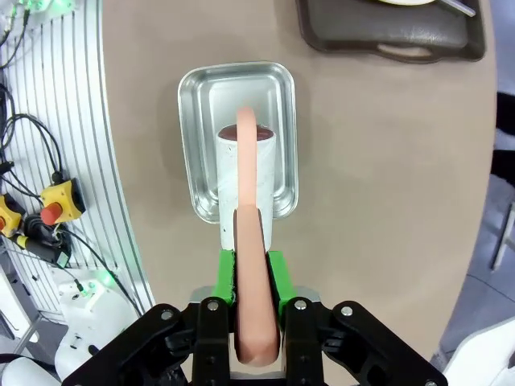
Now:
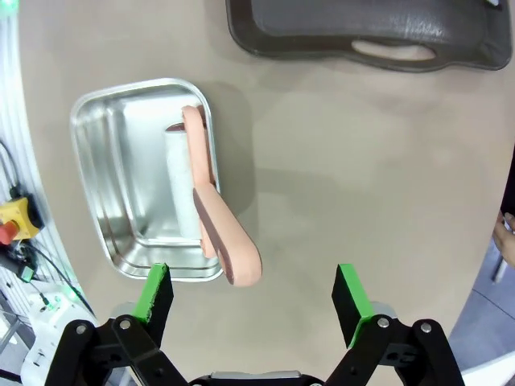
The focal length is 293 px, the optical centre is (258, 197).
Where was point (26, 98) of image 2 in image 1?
[108, 75]
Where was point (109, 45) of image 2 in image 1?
[197, 36]
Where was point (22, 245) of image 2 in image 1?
[58, 231]
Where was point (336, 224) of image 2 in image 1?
[369, 178]
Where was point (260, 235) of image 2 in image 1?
[312, 188]
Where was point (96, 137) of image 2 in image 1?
[189, 105]
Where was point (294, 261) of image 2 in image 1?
[337, 210]
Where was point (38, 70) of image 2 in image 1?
[123, 51]
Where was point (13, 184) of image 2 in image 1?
[56, 169]
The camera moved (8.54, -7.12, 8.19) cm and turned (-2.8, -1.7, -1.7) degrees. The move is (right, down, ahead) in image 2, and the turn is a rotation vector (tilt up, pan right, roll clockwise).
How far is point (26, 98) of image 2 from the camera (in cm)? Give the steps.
In image 1: (108, 75)
Lens distortion: too large to triangulate
Estimated depth ~ 25.3 cm
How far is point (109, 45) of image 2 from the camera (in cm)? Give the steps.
In image 1: (197, 36)
Lens distortion: too large to triangulate
Estimated depth ~ 23.4 cm
